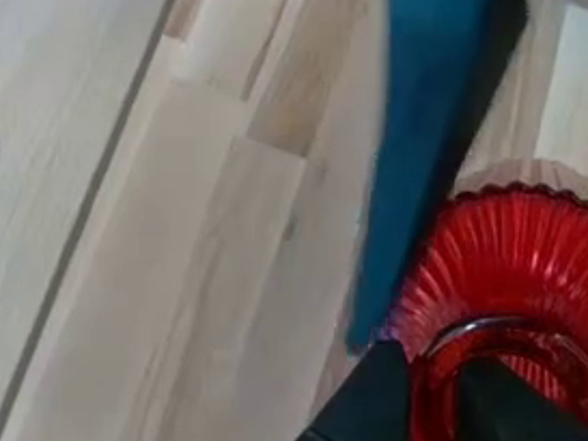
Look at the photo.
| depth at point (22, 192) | 9.4in |
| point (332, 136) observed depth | 16.5in |
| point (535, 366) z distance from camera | 4.1in |
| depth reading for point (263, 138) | 16.2in |
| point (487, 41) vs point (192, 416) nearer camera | point (487, 41) |
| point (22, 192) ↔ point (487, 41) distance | 7.0in |
